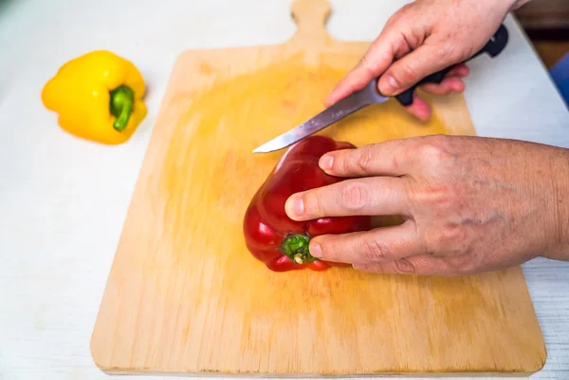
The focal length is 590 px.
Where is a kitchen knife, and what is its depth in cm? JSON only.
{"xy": [369, 100], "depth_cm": 45.1}
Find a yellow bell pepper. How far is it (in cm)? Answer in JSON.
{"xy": [97, 97], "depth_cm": 46.8}
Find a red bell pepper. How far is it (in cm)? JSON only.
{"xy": [273, 216], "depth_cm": 39.6}
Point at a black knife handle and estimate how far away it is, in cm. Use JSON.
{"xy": [440, 75], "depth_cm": 45.7}
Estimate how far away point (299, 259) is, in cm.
39.9
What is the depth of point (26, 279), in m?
0.43
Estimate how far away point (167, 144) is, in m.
0.47
